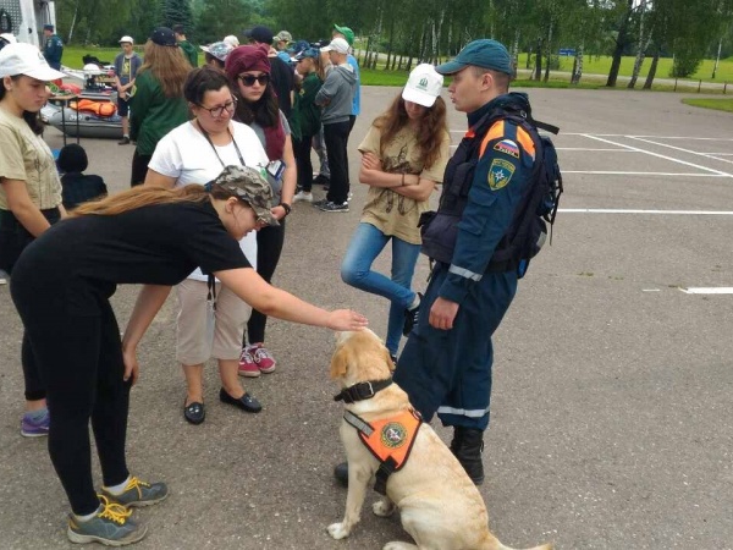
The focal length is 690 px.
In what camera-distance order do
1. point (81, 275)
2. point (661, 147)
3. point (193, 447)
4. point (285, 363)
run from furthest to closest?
point (661, 147) → point (285, 363) → point (193, 447) → point (81, 275)

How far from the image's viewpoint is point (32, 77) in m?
3.50

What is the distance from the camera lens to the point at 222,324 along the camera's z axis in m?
3.82

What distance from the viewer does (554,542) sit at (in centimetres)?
308

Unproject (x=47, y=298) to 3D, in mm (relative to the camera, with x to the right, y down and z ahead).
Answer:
(-1139, 85, 2399)

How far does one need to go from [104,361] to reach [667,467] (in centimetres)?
290

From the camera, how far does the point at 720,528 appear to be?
324cm

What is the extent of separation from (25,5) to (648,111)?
20.6 metres

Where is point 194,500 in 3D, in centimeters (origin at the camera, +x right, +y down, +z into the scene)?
(-80, 104, 315)

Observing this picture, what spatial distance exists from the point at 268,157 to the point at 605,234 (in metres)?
5.35

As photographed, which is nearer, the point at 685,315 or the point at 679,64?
the point at 685,315

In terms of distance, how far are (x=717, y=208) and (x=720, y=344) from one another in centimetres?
525

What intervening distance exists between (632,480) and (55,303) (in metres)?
2.88

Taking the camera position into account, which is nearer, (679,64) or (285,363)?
(285,363)

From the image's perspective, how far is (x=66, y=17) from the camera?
6722 cm

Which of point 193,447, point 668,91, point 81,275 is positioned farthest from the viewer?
point 668,91

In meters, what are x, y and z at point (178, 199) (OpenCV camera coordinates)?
(-0.68, -0.27, 2.46)

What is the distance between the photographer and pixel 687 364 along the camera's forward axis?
498 centimetres

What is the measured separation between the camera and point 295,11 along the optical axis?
62028 mm

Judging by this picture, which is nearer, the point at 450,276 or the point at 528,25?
the point at 450,276

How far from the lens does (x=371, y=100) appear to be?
969 inches

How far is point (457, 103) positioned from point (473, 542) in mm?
1864

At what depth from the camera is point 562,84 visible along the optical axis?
4201 centimetres
